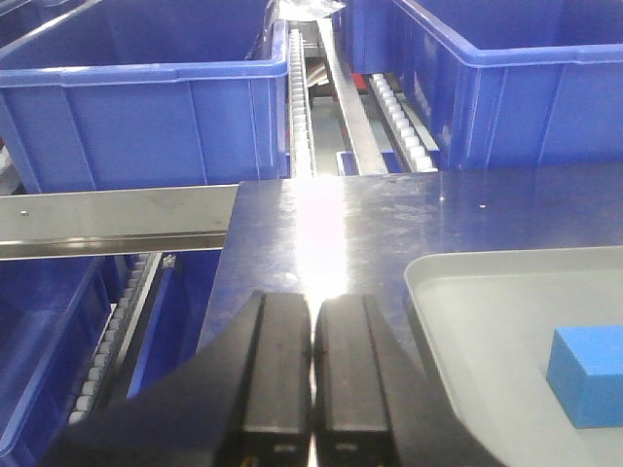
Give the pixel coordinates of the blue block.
<590, 375>
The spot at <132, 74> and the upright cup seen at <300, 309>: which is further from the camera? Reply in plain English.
I don't see the upright cup anywhere in the frame.
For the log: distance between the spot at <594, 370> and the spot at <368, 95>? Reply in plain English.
~804 millimetres
